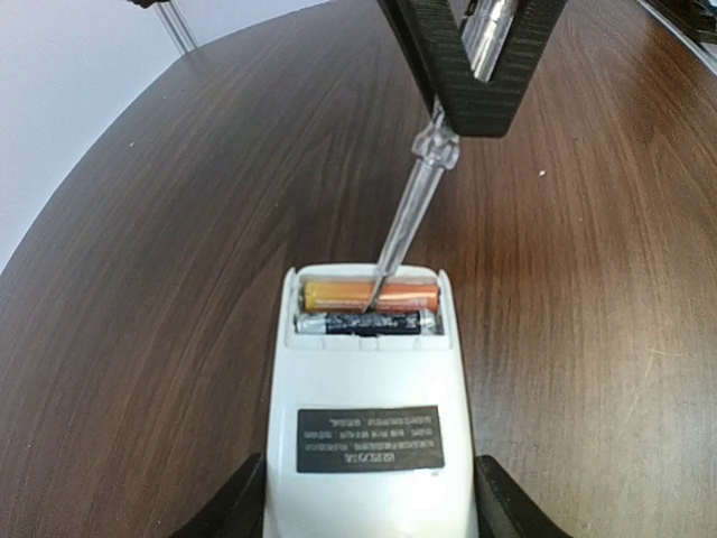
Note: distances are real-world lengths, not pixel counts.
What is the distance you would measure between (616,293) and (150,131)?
0.430 meters

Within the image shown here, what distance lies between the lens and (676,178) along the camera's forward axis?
129 millimetres

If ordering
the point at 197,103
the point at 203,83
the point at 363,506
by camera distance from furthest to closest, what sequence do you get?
the point at 203,83 > the point at 197,103 > the point at 363,506

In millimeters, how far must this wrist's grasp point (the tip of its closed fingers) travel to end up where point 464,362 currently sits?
47

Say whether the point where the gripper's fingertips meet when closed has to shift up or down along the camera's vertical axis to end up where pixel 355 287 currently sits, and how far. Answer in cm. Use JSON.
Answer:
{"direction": "up", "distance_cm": 5.1}

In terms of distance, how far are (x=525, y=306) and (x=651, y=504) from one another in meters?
0.078

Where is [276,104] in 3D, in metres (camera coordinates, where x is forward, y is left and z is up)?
(0.268, 0.072, 0.137)

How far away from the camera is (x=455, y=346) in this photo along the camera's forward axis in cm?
10.6

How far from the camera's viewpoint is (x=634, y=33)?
0.700 feet

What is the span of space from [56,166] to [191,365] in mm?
467

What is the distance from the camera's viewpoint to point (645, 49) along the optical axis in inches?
7.68

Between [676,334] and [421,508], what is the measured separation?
10.0 cm

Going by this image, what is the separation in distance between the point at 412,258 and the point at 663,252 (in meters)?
0.101

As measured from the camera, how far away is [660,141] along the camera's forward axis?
5.65 inches

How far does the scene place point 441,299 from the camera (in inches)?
4.58

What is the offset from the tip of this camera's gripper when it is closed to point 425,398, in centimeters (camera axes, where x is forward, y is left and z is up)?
(0.2, -1.4, 2.2)

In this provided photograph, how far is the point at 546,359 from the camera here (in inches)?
4.29

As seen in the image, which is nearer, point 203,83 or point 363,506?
point 363,506

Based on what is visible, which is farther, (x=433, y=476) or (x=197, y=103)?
(x=197, y=103)

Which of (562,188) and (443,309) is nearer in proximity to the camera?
(443,309)

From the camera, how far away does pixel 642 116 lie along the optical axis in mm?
157

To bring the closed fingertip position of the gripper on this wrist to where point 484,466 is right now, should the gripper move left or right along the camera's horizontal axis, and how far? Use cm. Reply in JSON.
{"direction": "right", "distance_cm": 2.8}

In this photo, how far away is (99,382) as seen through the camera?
6.22 inches

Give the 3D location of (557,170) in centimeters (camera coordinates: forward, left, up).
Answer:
(15.1, -8.6, 4.9)

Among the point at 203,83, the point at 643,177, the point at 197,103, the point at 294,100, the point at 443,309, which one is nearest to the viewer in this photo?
the point at 443,309

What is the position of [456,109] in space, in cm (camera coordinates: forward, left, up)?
(8.9, -2.3, 4.4)

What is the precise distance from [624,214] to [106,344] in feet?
0.854
